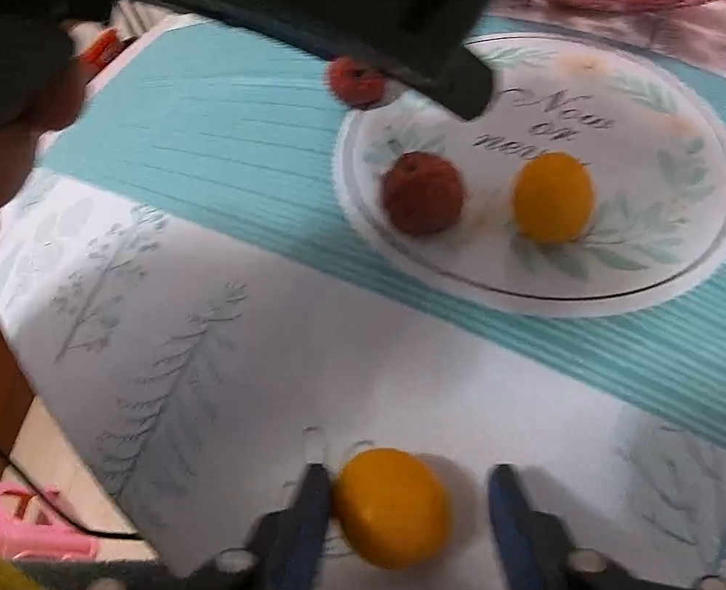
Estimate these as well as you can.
1. Depth reading at the red fruit at pixel <423, 192>?
6.2in.
2. Which of these is closer to the viewer: the orange fruit at pixel <552, 197> or the point at <393, 48>?
The point at <393, 48>.
3. Compute the depth of the point at <65, 219> in camera coordinates.
11.4in.
4. Next: the point at <493, 493> or the point at <535, 83>, which is closer to the camera?
The point at <493, 493>.
5. Check which of the point at <553, 556> and the point at <595, 292> is farther from the camera.
The point at <595, 292>.
6. How far does the point at <482, 316> lie from the point of view of this shot?
6.0in.
